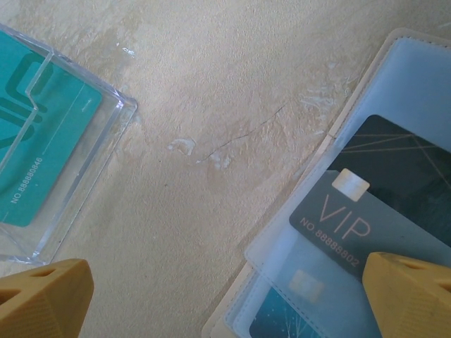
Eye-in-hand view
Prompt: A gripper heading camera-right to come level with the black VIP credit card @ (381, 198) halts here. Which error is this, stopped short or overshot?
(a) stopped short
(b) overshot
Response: a

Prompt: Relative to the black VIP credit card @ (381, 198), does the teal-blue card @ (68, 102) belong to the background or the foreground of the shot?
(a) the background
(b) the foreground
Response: a

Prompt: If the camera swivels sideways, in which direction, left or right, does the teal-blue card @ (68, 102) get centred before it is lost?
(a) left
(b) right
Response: a

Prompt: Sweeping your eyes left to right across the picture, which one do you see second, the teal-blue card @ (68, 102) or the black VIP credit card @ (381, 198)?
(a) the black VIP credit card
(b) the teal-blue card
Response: a

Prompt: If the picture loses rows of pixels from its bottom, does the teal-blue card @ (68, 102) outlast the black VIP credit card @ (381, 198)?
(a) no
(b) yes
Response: b

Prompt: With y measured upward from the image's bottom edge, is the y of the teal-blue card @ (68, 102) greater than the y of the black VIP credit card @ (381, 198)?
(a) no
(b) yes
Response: b

